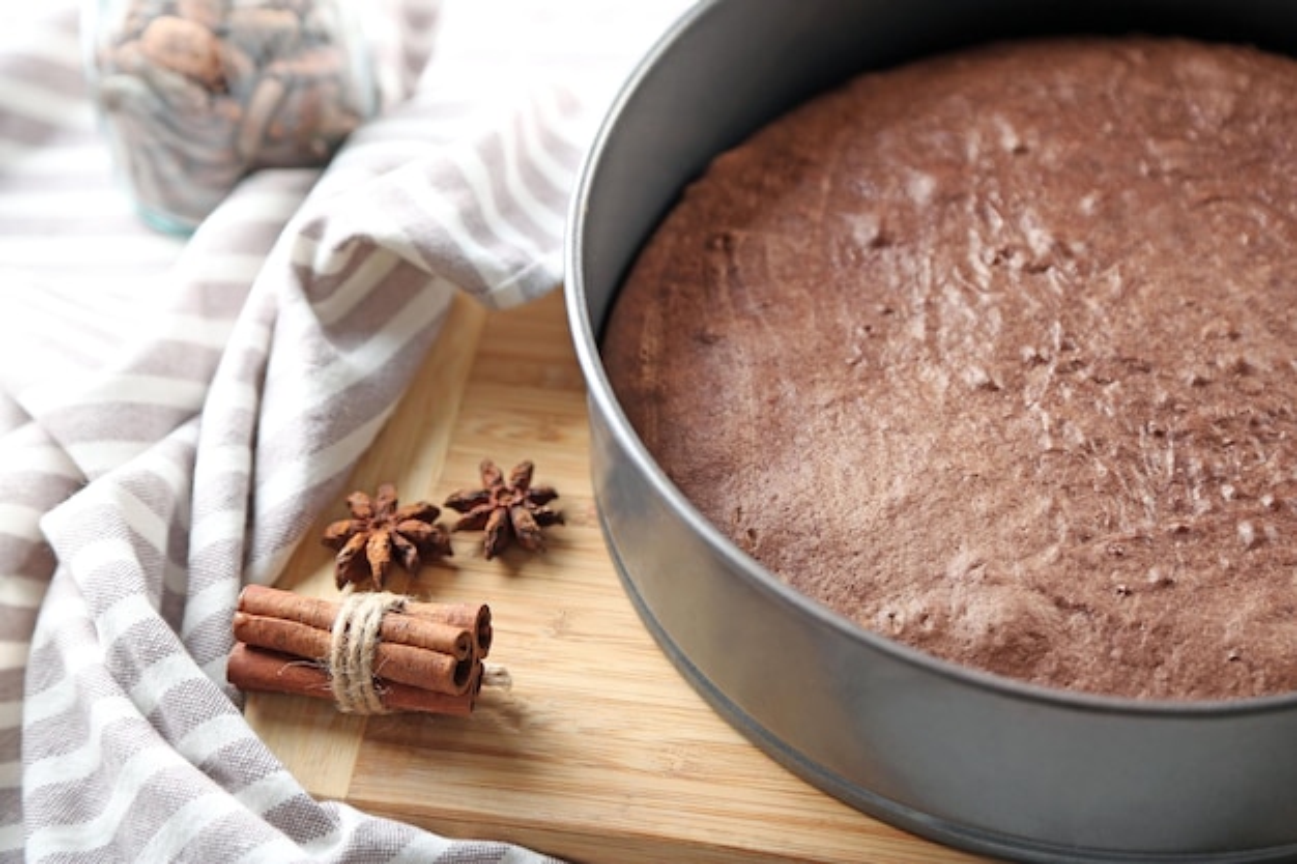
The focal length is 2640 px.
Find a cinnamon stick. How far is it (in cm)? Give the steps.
Position in the image: (318, 682)
Endpoints: (226, 666), (473, 703)
Span in the image = sqrt((473 - 226)^2 + (703 - 666)^2) = 250 px
Real span ≈ 6.7 cm
Distance from the camera = focal length * real span / span in the image = 2640 * 6.7 / 250 = 70.8 cm
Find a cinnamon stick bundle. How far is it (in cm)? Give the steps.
Position in the image: (361, 653)
Endpoints: (237, 641), (481, 659)
Span in the image = sqrt((481 - 237)^2 + (659 - 641)^2) = 245 px
Real span ≈ 6.5 cm
Distance from the camera = focal length * real span / span in the image = 2640 * 6.5 / 245 = 70.0 cm
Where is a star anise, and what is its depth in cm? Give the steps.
Position in the image: (384, 537)
Endpoints: (326, 545), (442, 527)
Span in the image = sqrt((442 - 326)^2 + (545 - 527)^2) = 117 px
Real span ≈ 3.3 cm
Distance from the camera = focal length * real span / span in the image = 2640 * 3.3 / 117 = 74.5 cm
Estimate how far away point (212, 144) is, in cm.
82.6
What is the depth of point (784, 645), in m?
0.651
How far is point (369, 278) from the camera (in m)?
0.786
